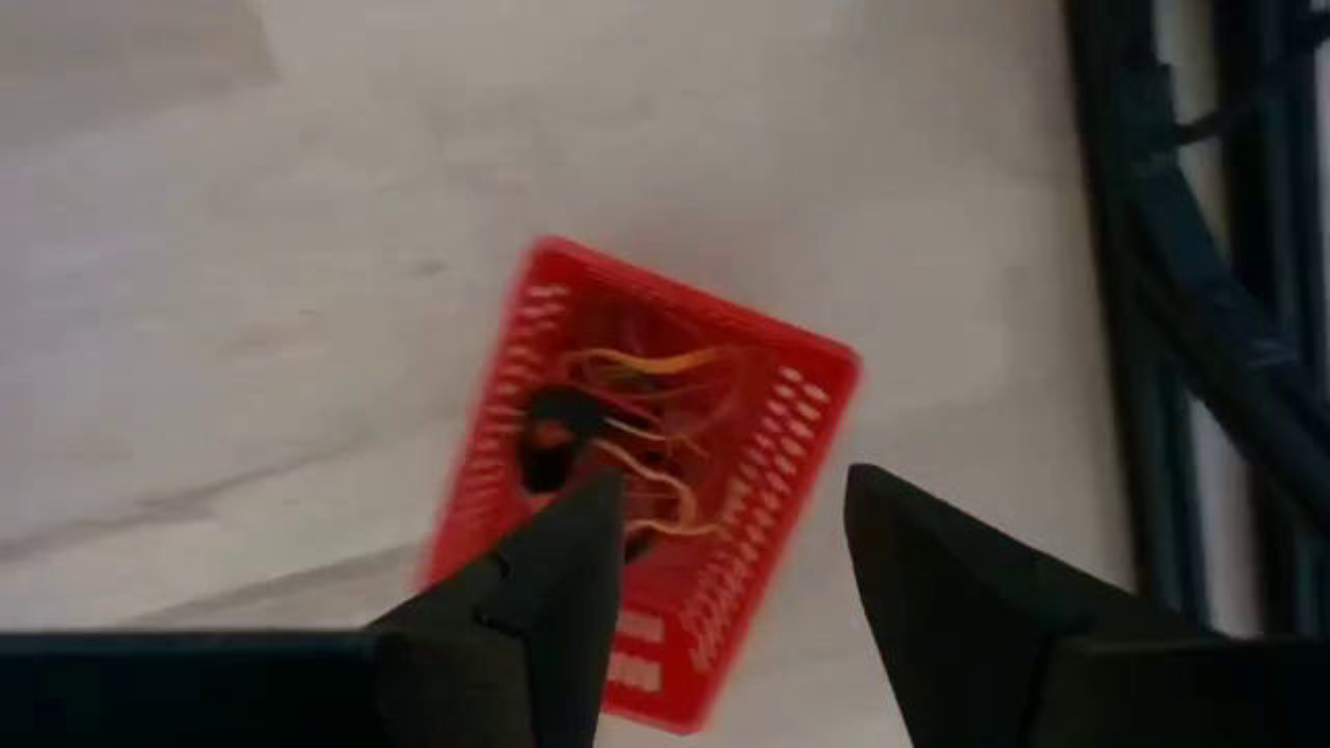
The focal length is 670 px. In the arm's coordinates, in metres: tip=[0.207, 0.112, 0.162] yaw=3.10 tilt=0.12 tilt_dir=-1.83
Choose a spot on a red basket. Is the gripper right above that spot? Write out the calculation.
Red basket: pixel (695, 584)
Where the gripper would land: (686, 330)
Offset right in the picture ≈ 0.005 m
Offset up in the picture ≈ -0.111 m
Picture right, in the arm's axes = (cos(yaw), sin(yaw)) = (cos(3.10), sin(3.10)) = (-0.999, 0.042)
Picture up, in the arm's axes = (-sin(yaw), cos(yaw)) = (-0.042, -0.999)
Move = offset right × picture right + offset up × picture up = 0.005 × (-0.999, 0.042) + (-0.111) × (-0.042, -0.999) = (0.000, 0.111) m
Goal = tip + move = (0.207, 0.112) + (0.000, 0.111) = (0.207, 0.223) m
Length of the move = √(0.000² + 0.111²) = 0.111 m
Lined up (within 0.02 m)? 0.111 ≥ 0.02, so no
